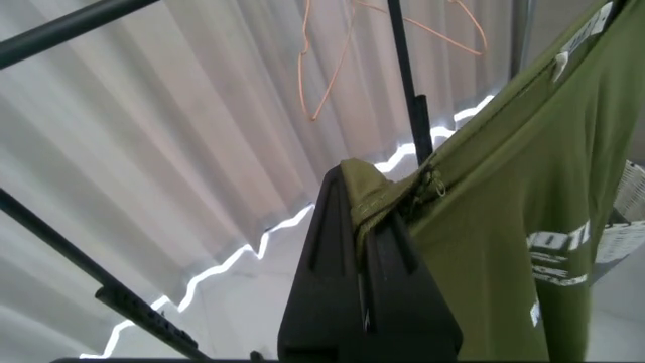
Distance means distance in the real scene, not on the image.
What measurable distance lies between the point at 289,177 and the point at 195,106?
20.22 inches

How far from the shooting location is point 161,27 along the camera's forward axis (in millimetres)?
1012

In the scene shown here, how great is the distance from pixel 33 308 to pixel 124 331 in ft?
1.24

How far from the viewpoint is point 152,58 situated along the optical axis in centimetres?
105.7

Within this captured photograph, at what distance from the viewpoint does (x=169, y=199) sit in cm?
130.0

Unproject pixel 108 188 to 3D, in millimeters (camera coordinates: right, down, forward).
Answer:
(-791, 19, 1180)

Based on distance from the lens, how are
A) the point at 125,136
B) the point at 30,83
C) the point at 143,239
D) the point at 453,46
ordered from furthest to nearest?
the point at 453,46 → the point at 143,239 → the point at 125,136 → the point at 30,83

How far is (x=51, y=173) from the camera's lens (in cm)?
106.3

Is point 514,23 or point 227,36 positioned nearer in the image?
point 227,36

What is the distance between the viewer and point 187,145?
1.24 m

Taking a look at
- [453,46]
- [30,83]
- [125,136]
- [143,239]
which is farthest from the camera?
[453,46]

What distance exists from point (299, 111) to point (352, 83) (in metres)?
0.27

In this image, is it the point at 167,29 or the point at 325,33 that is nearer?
the point at 167,29

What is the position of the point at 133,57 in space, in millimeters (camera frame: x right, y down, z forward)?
(-608, -402, 1027)

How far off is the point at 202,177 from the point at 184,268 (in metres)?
0.48

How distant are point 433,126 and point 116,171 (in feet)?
4.88

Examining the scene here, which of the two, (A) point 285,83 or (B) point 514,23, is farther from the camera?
(B) point 514,23

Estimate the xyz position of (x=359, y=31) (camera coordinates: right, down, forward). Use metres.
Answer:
(0.148, -0.613, 1.308)

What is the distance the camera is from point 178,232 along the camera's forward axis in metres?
1.39

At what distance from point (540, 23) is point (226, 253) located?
1.73 meters

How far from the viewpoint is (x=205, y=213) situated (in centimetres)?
139.6

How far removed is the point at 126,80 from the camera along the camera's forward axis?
1048mm

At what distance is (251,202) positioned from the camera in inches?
58.02
